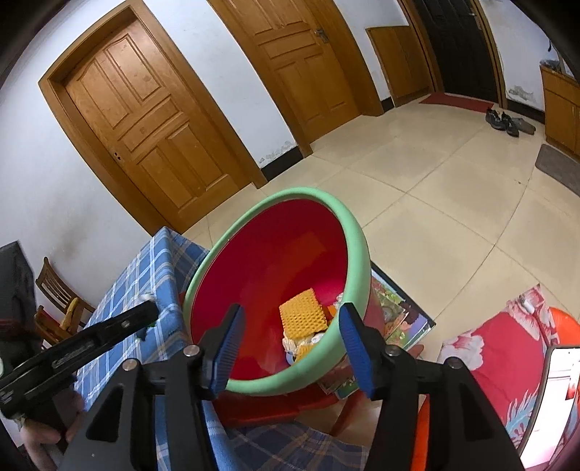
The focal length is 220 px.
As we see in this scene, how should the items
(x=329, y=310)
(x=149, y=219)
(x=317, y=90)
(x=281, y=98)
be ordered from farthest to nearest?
(x=317, y=90)
(x=149, y=219)
(x=281, y=98)
(x=329, y=310)

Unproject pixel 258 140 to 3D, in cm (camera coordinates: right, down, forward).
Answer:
(-23.7, -81.7, 147.1)

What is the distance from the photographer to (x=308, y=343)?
1.218ft

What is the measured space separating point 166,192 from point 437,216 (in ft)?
6.122

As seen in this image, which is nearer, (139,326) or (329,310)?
(139,326)

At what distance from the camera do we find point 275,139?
1.520 m

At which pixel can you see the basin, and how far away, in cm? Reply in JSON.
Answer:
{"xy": [357, 232], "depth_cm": 18.9}

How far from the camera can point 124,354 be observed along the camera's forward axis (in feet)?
0.717

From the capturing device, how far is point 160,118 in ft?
4.095

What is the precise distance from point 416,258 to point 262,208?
0.660m

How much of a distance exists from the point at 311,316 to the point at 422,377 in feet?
1.066

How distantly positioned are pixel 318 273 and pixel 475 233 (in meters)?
0.717

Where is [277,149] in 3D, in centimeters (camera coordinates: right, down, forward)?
(-9.8, -77.8, 157.4)

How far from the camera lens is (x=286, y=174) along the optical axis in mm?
1625

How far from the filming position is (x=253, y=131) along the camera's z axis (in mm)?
1418

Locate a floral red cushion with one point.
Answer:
(508, 351)

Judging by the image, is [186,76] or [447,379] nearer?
[447,379]

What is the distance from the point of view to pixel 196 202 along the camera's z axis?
173.4 cm

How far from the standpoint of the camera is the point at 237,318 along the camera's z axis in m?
0.105

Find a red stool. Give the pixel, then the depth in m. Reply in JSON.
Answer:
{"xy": [275, 409], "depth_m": 0.252}

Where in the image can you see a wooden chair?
(58, 300)
